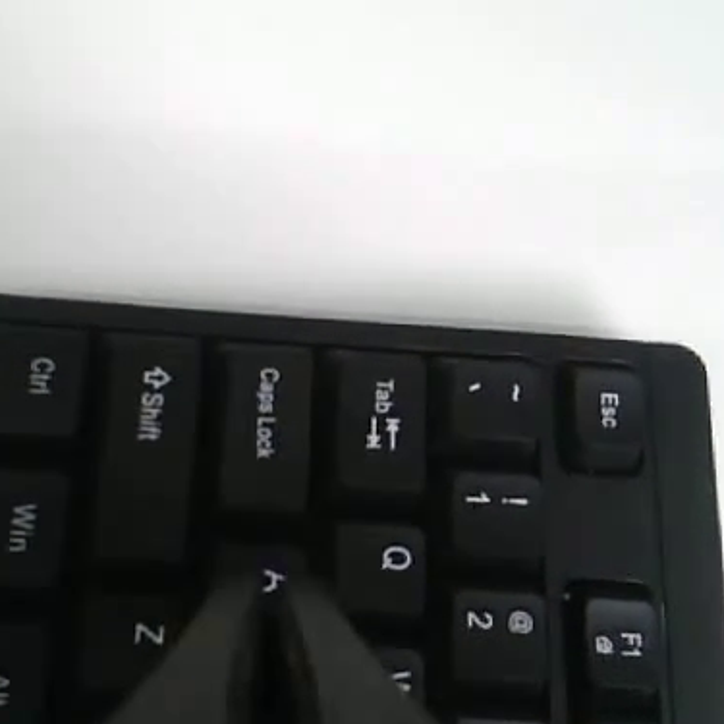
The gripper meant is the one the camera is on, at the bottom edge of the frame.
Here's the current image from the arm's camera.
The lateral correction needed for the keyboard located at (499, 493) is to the right.
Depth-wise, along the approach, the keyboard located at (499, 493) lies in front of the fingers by 0.039 metres.
